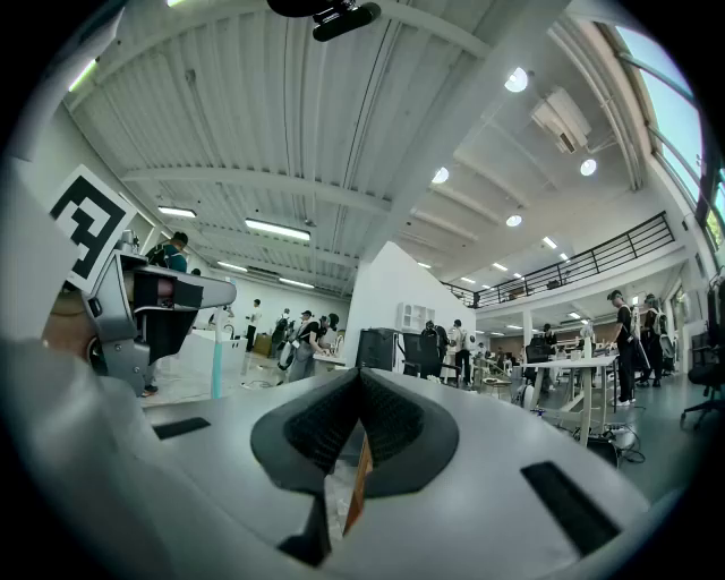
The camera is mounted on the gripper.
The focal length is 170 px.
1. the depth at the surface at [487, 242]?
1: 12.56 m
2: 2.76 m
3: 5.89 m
3
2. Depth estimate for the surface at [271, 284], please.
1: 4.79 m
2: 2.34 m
1
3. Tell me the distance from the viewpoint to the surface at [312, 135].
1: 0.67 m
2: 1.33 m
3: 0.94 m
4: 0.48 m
2
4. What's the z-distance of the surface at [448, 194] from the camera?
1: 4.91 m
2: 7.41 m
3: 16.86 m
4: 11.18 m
1
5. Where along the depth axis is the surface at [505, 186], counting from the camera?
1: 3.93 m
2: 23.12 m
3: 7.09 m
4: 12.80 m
1
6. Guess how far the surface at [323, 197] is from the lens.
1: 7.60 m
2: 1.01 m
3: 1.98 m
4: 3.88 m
3
